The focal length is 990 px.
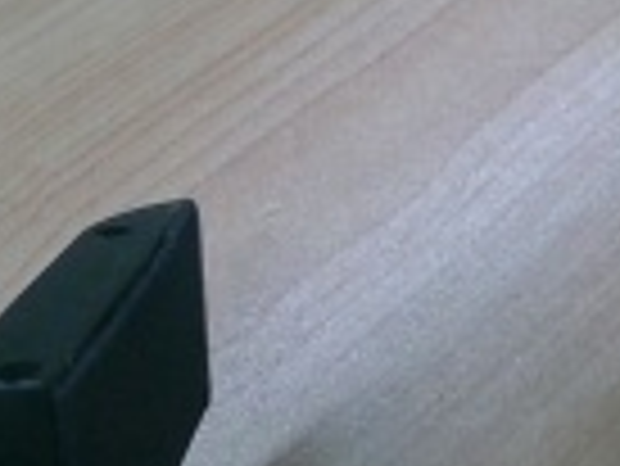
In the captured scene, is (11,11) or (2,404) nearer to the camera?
(2,404)

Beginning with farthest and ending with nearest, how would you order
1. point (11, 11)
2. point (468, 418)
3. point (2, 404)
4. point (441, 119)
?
point (11, 11)
point (441, 119)
point (468, 418)
point (2, 404)

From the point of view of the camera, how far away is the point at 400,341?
0.405 ft

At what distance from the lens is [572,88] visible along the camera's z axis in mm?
141

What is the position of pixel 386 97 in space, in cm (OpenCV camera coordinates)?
(1.2, -2.0, 14.4)

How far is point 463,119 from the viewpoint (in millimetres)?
140

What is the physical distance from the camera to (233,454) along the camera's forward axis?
118 millimetres

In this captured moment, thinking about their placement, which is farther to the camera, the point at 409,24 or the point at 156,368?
the point at 409,24

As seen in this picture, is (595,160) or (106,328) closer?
(106,328)

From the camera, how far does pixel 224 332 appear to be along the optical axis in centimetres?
12.7

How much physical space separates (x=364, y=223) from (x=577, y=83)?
39mm

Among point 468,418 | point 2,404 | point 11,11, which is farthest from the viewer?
point 11,11

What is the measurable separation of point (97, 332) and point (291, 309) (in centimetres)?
5.4

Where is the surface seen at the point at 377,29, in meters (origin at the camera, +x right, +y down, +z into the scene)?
(0.011, -0.031, 0.151)

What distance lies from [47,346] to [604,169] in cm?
8.6

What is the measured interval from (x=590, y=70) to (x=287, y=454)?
7.1 cm

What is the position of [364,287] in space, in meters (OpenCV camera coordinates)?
(0.007, 0.007, 0.128)

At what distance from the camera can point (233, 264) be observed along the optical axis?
0.434 ft

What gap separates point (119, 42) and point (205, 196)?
1.30 inches

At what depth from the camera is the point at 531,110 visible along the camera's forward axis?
0.139 meters

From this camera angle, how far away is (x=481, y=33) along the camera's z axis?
14.8 centimetres

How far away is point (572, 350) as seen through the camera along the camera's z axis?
0.393ft
